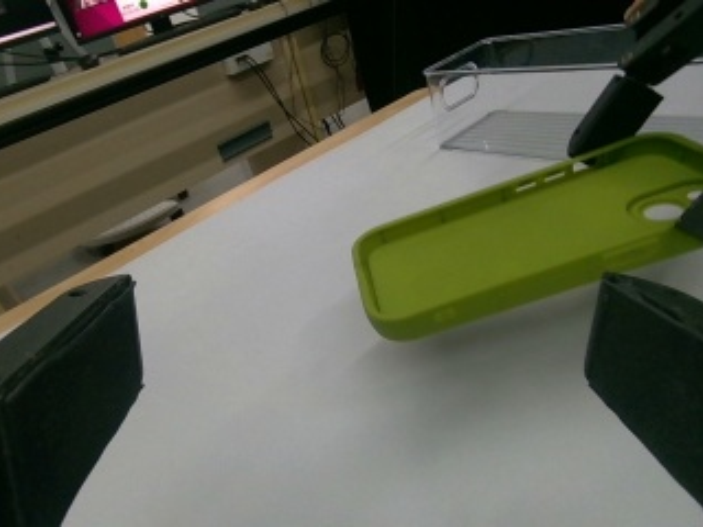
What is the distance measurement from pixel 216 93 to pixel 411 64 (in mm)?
612

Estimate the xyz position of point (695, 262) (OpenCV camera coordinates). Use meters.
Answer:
(0.171, -0.001, 0.251)

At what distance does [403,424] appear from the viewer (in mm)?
206

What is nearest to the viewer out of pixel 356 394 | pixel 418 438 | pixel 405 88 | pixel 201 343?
pixel 418 438

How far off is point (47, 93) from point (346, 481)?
1364mm

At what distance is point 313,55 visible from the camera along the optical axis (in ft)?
5.439

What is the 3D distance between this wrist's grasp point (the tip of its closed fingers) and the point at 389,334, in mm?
79

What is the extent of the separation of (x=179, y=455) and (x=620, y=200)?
0.230 meters

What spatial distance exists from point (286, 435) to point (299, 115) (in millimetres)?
1606

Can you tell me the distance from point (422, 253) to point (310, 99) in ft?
5.242

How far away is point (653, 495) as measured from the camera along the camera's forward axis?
0.163m

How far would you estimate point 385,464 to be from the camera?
0.631 ft

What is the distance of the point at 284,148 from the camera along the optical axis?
1.704 meters

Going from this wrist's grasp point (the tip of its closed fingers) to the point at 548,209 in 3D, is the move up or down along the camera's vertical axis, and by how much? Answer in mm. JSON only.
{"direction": "up", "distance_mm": 31}

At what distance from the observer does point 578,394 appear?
201 millimetres

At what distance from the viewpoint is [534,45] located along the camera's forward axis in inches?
16.96

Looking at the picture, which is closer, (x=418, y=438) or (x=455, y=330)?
(x=418, y=438)

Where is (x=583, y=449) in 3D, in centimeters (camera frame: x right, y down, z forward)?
(8.4, 6.8, 18.0)

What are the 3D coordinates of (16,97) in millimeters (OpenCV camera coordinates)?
(-849, -422, 1125)

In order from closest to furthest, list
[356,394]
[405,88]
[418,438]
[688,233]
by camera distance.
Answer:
[688,233]
[418,438]
[356,394]
[405,88]

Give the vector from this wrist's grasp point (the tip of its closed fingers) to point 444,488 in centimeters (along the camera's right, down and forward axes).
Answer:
(3.4, 7.7, 6.6)

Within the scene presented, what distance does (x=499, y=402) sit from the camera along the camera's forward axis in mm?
205

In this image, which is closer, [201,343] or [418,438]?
[418,438]

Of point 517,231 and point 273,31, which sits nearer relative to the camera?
point 517,231

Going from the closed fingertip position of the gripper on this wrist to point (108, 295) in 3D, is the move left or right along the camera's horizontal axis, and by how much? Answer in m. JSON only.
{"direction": "left", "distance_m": 0.043}

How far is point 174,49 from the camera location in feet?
4.289

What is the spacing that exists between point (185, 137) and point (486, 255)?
1420mm
